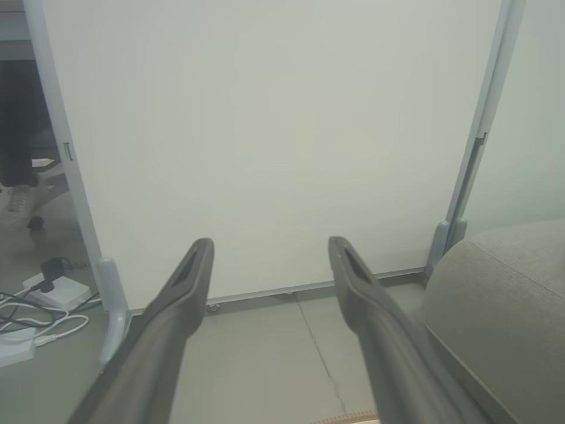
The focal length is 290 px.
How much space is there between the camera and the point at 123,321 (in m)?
0.688

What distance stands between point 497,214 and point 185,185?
991mm

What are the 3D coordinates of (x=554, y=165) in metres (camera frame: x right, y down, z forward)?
(0.898, -0.154, 0.934)

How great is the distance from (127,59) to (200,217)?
0.343 m

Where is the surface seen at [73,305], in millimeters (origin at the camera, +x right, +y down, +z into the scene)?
(-637, 286, 837)

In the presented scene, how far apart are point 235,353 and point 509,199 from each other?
0.986 m

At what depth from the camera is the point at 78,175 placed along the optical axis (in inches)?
22.44

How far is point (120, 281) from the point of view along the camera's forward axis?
0.688 metres

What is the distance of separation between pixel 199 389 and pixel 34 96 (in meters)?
1.326

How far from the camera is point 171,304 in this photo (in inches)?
3.01

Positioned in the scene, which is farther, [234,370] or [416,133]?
[416,133]

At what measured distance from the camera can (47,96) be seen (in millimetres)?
505

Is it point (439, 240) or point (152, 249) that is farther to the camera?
point (439, 240)

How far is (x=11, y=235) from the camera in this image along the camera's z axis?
1268mm

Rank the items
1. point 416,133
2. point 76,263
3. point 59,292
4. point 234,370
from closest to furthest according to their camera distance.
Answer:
point 234,370, point 416,133, point 59,292, point 76,263

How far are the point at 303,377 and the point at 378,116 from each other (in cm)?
64.3

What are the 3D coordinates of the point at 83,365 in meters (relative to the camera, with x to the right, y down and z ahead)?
(-0.485, 0.375, 0.657)

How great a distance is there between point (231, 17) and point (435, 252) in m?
0.874

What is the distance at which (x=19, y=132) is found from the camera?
113.0 centimetres

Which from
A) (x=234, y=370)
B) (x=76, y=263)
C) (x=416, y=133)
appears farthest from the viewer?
(x=76, y=263)

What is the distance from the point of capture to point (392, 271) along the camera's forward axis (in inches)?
36.68

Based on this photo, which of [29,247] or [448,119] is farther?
[29,247]

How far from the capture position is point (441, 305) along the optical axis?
0.607 metres
